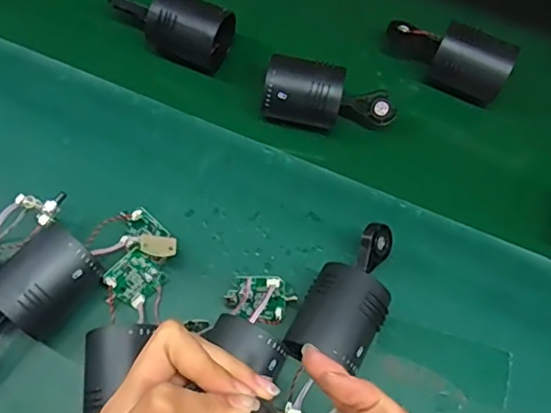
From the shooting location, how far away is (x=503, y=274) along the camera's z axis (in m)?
0.457

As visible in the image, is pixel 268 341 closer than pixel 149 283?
Yes

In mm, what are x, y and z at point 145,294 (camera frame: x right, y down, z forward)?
(-97, 66, 419)

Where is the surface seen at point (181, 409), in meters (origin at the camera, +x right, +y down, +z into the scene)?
(-0.034, 0.073, 0.201)

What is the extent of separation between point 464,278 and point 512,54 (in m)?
0.207

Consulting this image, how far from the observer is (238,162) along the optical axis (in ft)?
1.581

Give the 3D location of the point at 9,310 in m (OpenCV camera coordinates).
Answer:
(-0.173, 0.068, 0.366)

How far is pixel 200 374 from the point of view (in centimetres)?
23.1

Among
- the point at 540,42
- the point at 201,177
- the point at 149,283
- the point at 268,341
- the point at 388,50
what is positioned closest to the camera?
the point at 268,341

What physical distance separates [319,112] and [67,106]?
0.221 meters

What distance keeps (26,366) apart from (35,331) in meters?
0.085

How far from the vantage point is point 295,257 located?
451 millimetres

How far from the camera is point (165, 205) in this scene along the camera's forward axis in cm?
46.1

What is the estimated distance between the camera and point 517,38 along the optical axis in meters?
1.016

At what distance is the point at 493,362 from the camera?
1.392ft

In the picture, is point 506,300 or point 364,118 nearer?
point 506,300

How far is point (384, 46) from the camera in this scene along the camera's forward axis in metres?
0.558

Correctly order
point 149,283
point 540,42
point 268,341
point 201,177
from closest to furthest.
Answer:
point 268,341 → point 149,283 → point 201,177 → point 540,42

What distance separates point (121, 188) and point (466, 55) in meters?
0.325

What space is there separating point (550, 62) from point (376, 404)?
91.5 centimetres

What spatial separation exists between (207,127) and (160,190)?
73 mm

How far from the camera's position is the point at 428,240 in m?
0.465

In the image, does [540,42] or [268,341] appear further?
[540,42]
